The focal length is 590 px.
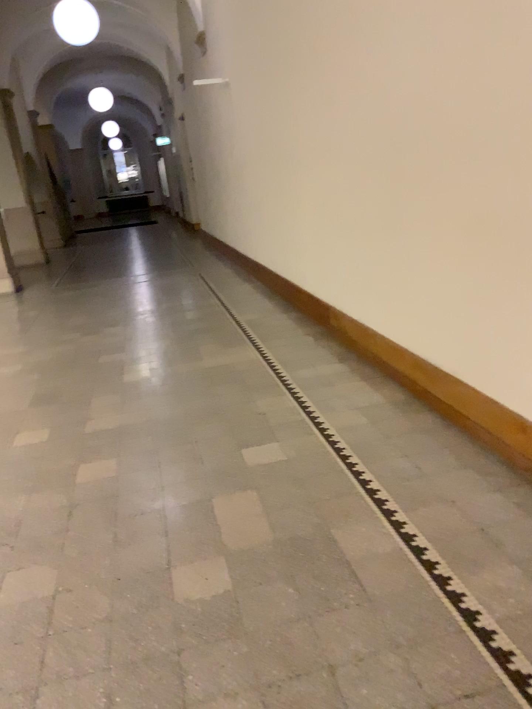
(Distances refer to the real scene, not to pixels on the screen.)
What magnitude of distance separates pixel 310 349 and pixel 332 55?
1988 millimetres

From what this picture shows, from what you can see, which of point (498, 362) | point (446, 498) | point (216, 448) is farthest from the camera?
point (216, 448)

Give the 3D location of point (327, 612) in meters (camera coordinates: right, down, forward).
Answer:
(0.19, 0.81, 1.81)

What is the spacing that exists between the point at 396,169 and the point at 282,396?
1437mm

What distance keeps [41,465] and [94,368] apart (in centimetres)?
151

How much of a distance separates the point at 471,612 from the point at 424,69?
2.28m

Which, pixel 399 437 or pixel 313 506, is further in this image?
pixel 399 437

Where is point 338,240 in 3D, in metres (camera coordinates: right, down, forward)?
(0.53, -0.76, 4.24)

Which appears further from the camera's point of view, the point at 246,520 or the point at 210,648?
the point at 246,520

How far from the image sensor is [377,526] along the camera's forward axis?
2188mm

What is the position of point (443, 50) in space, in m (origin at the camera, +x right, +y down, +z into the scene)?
(0.77, -1.28, 2.53)

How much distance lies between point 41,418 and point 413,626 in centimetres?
264

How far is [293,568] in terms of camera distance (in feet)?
6.63

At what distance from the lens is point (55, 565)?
219 cm

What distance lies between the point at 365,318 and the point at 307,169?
4.60 ft

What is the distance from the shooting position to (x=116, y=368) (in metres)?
4.39

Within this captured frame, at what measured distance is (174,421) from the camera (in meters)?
3.35

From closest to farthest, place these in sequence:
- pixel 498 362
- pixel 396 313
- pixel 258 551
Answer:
pixel 258 551 → pixel 498 362 → pixel 396 313

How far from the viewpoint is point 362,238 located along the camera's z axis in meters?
3.79

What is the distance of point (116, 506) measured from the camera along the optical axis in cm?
253

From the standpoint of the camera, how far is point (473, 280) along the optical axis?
2600mm

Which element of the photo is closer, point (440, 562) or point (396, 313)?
point (440, 562)

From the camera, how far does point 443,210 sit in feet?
9.02
